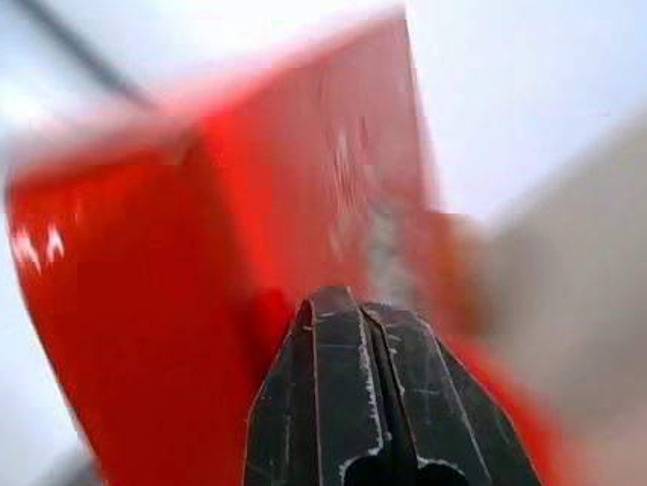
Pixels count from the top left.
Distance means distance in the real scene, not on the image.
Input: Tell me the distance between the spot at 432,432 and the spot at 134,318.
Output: 7.3 cm.
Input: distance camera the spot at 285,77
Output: 15.8 cm.
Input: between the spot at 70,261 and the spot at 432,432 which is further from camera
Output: The spot at 70,261.
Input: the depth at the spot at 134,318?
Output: 11.8 cm.
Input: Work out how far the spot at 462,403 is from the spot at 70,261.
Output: 8.4 cm.
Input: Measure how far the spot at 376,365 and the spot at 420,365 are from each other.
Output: 0.5 cm.
